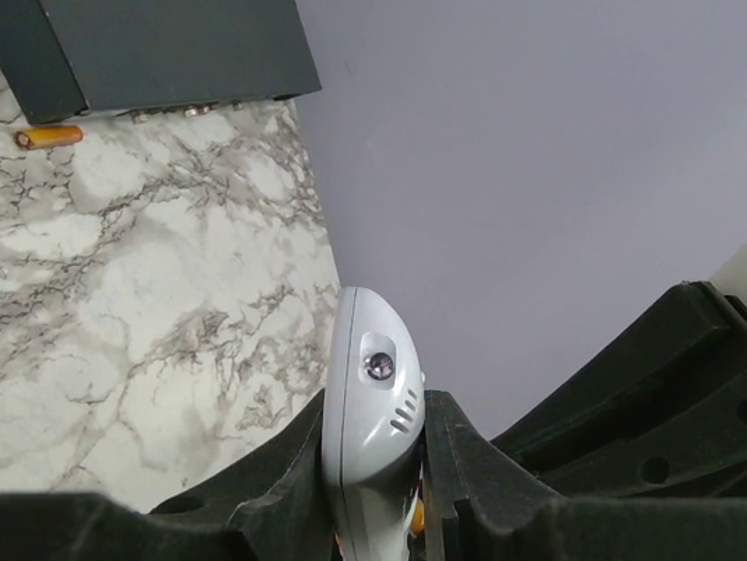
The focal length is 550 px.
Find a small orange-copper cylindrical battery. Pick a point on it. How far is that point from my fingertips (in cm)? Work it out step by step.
Where the fingertips would meet: at (387, 404), depth ~ 14.9 cm
Small orange-copper cylindrical battery: at (58, 136), depth ~ 32.9 cm
Ahead = object depth - fingertip depth = 32.9 - 14.9 = 18.0 cm
Right of the fingertips ~ -20.8 cm
Down from the fingertips ~ -14.0 cm
Total distance = sqrt(ahead**2 + right**2 + down**2) = sqrt(18.0**2 + (-20.8)**2 + (-14.0)**2) = 30.9 cm
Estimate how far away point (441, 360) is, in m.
0.803
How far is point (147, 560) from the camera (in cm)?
4.0
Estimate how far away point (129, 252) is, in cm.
38.1
